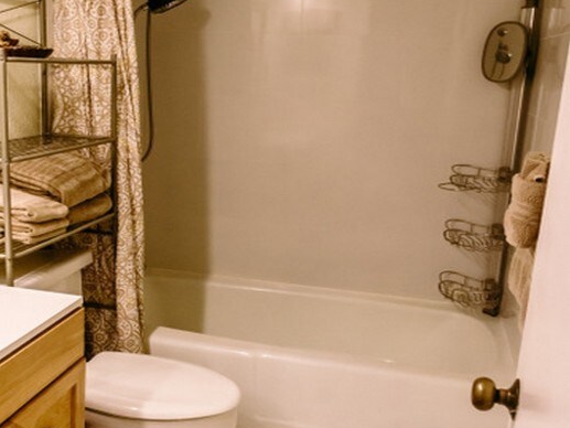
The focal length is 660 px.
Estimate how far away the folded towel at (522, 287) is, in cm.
145.1
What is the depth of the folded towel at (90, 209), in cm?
215.8
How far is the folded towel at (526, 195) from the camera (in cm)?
135.7
